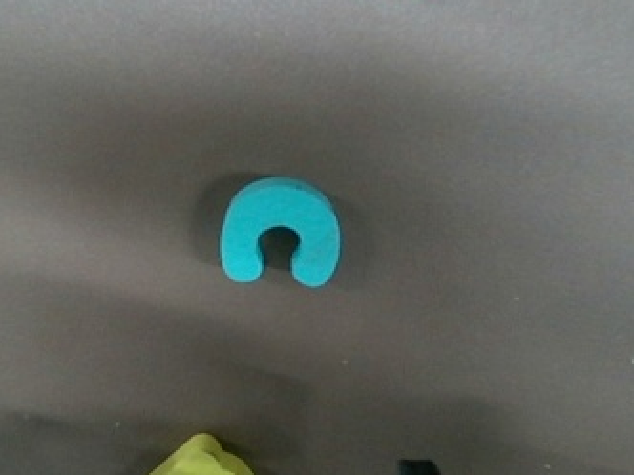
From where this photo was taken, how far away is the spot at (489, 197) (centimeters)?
It's 15.9 centimeters away.
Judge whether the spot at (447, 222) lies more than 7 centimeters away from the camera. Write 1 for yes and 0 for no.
1
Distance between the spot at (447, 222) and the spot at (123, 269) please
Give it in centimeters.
It's about 7.0 centimeters.
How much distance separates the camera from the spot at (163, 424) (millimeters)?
I'd say 170 millimeters.
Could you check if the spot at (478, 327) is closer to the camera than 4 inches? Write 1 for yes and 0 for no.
0
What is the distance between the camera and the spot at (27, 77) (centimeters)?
Close to 14.2 centimeters.
